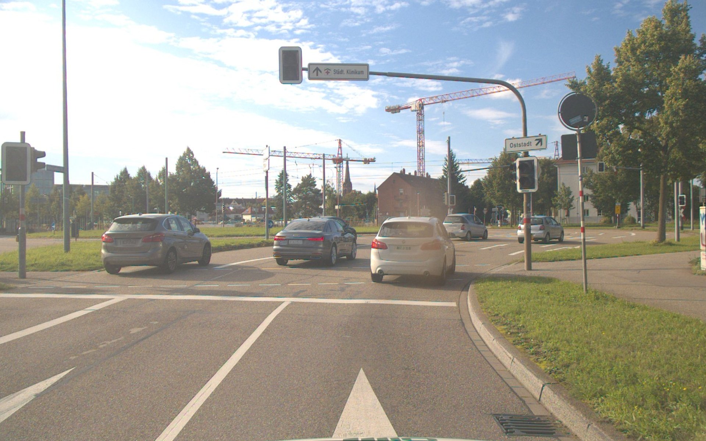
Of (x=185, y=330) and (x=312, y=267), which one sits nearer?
(x=185, y=330)

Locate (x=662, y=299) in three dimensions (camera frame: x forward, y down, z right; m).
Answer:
(10.00, 1.33, 5.11)

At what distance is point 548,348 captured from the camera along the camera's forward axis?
20.6 ft

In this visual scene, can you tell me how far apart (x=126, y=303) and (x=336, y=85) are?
354 inches

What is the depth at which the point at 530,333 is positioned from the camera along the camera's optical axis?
23.8ft

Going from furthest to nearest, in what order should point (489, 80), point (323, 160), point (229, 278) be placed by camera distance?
point (323, 160)
point (489, 80)
point (229, 278)

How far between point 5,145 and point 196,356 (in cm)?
1078

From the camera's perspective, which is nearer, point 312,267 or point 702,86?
point 312,267

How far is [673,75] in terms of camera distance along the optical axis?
78.2 feet

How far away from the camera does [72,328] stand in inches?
324

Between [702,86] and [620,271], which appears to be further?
[702,86]

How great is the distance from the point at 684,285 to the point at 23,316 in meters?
12.0

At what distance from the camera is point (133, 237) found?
588 inches

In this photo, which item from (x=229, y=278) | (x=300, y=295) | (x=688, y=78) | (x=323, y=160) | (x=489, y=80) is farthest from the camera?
(x=323, y=160)

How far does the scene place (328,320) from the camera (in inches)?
353

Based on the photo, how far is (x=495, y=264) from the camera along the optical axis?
19369 mm

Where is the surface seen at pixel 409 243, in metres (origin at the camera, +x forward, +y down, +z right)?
(13.39, 0.56, 1.14)

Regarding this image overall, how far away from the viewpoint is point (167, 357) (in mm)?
6568

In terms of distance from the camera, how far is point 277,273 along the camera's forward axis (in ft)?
52.9

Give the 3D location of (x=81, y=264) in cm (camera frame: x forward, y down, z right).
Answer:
(1767, 136, -824)

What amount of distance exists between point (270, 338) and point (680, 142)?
25.3m

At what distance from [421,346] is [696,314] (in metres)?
4.02

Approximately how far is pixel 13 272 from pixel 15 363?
11.9 metres
